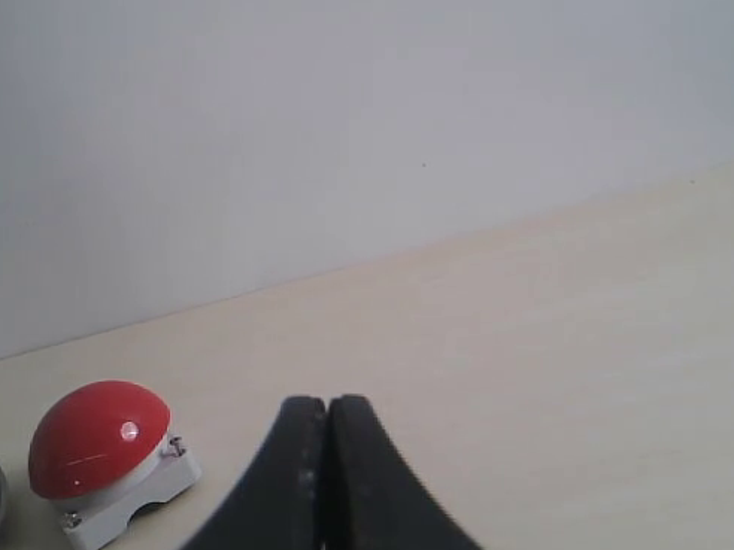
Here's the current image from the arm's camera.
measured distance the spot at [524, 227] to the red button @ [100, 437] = 16.7 inches
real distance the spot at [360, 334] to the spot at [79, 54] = 13.4 inches
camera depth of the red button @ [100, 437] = 17.2 inches
